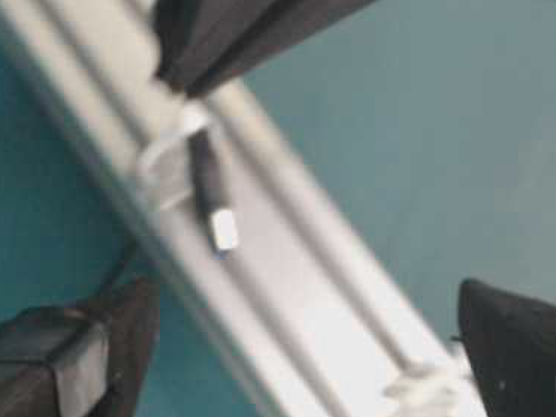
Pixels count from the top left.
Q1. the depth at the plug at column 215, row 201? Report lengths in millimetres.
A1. 315 millimetres.

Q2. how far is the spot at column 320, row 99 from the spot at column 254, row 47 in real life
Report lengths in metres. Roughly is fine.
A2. 0.14 metres.

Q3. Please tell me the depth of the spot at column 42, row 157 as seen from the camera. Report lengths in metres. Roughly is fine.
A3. 0.36 metres.

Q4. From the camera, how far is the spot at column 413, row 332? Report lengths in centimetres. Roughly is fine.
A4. 32 centimetres.

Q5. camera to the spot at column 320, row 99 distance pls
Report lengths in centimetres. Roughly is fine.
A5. 40 centimetres.

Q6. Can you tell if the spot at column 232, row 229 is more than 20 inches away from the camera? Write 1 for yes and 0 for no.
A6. 0

